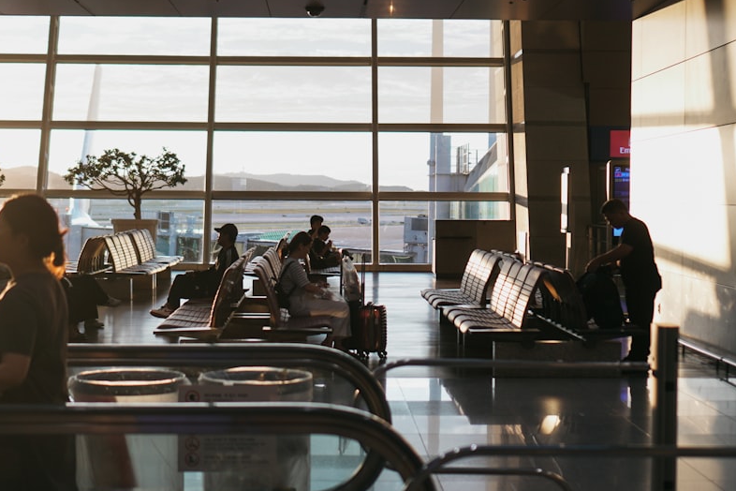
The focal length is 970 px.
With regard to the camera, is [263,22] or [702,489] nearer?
[702,489]

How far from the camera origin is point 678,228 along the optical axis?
33.0 feet

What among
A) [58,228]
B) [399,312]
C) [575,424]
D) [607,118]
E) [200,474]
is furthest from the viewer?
[607,118]

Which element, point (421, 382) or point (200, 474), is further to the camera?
point (421, 382)

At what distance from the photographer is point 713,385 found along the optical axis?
8.13 metres

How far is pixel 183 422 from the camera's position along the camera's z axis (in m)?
2.79

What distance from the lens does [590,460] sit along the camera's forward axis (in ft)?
18.4

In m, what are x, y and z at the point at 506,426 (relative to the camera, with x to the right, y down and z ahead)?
(0.90, 1.19, 6.36)

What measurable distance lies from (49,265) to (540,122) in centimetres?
1724

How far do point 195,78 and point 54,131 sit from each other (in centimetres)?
313

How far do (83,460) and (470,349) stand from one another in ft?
17.2

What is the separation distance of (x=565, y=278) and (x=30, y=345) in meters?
6.26

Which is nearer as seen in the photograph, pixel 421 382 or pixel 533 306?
pixel 421 382

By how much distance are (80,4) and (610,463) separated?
26.8 ft

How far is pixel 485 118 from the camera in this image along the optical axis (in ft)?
67.8

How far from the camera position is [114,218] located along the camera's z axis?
62.0 feet

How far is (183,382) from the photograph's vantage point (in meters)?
4.37

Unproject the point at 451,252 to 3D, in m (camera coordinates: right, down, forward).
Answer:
(1.63, 0.14, 18.89)

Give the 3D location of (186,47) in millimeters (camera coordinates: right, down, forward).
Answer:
(-3788, -4141, 20080)

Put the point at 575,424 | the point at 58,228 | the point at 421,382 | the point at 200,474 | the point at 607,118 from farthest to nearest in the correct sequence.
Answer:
the point at 607,118
the point at 421,382
the point at 575,424
the point at 200,474
the point at 58,228

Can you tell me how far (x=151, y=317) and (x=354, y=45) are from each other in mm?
10104

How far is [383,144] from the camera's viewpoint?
2029 cm

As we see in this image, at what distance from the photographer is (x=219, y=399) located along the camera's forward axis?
414 cm
